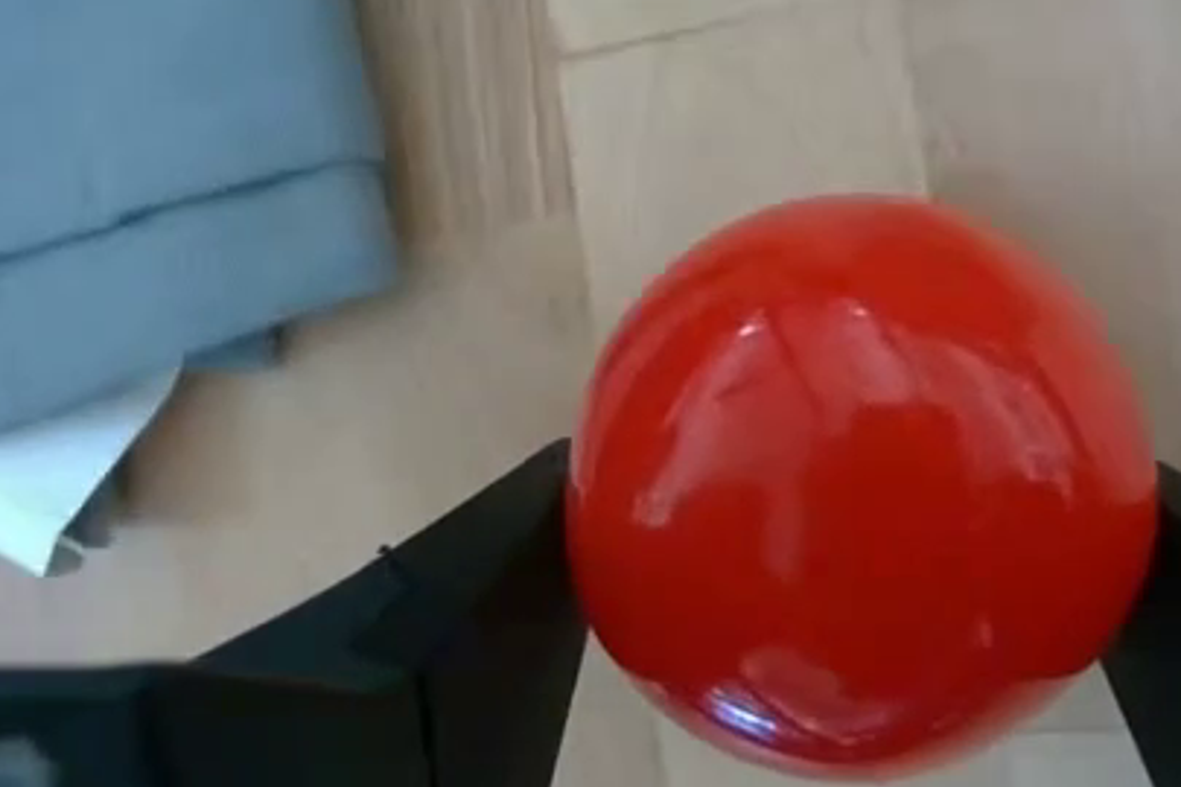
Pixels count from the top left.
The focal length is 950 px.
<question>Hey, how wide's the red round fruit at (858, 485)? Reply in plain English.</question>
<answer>5.1 cm</answer>
